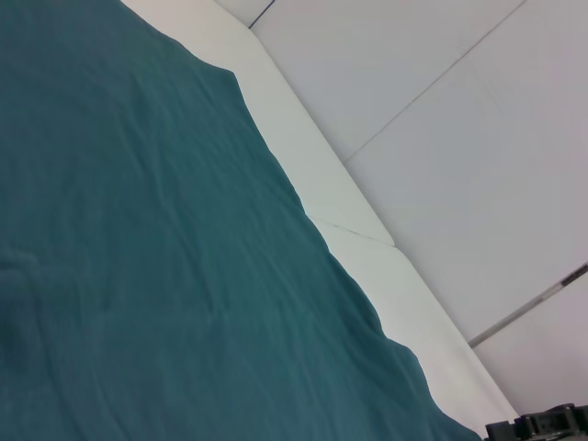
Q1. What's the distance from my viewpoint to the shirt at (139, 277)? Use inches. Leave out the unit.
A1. 13.8

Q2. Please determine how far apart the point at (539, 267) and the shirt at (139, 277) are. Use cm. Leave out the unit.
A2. 63.3

